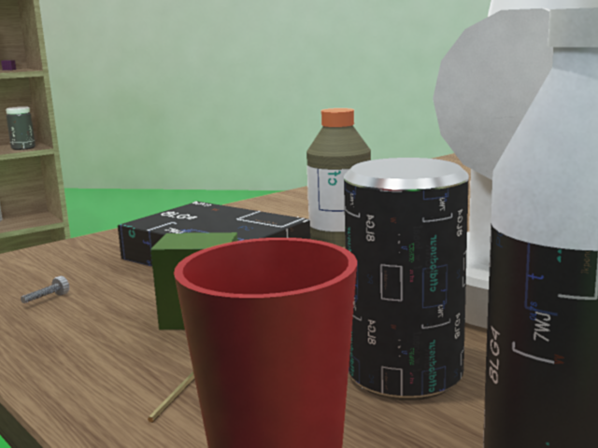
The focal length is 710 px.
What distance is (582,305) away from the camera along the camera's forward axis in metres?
0.25

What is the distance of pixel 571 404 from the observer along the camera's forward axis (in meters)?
0.26

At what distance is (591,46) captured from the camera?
23.9 centimetres

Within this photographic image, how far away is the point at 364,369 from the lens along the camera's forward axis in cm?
38.3

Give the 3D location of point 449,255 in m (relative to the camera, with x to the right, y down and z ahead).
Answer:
(0.077, 0.016, 0.359)

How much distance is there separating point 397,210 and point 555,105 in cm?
11.5

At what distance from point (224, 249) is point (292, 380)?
0.224 feet

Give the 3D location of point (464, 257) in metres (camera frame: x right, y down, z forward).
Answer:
(0.088, 0.018, 0.373)

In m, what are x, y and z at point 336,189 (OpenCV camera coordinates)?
(0.034, -0.030, 0.632)

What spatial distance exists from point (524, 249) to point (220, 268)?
4.72 inches

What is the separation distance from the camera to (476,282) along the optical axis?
0.45m

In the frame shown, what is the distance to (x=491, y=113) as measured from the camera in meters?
0.43

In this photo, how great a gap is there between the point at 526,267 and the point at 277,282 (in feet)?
0.34

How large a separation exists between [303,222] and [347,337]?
1.172 feet

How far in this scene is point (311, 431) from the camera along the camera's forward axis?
0.26m

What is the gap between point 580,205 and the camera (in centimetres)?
23.7

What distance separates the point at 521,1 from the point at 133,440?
0.33 metres

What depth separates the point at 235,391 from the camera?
0.820ft
